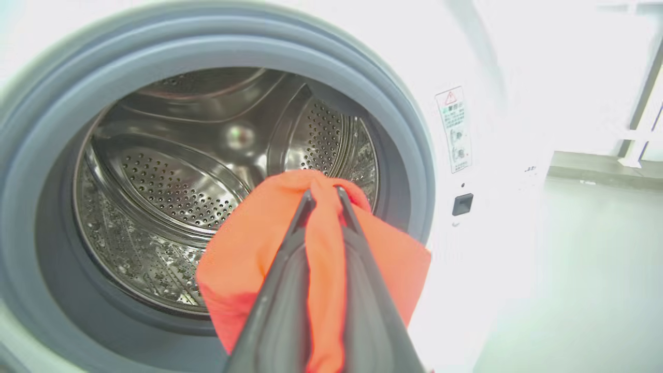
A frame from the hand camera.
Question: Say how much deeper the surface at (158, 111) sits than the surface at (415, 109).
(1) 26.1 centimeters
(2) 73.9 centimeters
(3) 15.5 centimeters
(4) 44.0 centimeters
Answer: 1

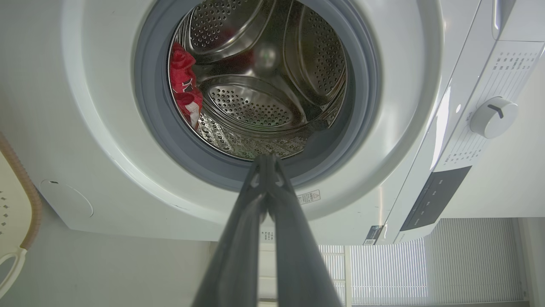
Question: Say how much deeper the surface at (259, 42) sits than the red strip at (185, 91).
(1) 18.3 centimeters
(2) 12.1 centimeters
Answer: 1

